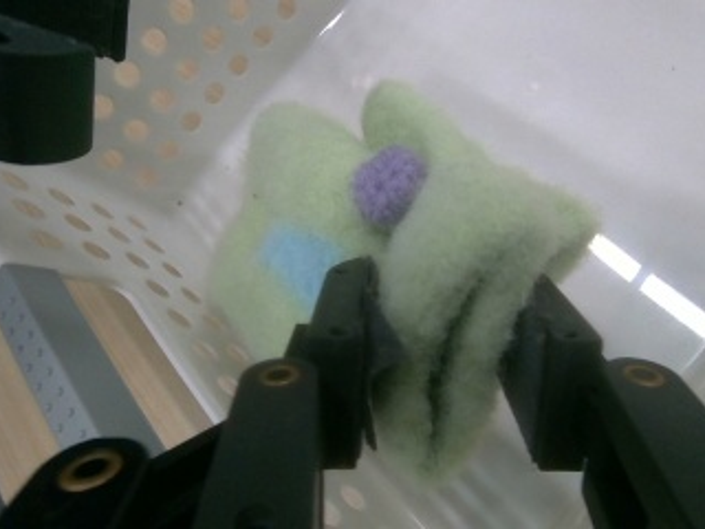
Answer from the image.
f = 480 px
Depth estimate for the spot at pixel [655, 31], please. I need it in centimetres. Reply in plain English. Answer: Relative to the camera, the spot at pixel [655, 31] sits at a depth of 15.8 cm.
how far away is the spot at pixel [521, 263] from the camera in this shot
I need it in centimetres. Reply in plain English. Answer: The spot at pixel [521, 263] sits 7.9 cm from the camera.
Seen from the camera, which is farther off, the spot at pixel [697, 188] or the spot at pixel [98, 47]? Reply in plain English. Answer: Of the two, the spot at pixel [697, 188] and the spot at pixel [98, 47], the farther is the spot at pixel [697, 188].
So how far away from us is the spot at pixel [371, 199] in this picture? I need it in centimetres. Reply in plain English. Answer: From the look of it, the spot at pixel [371, 199] is 9.3 cm from the camera.
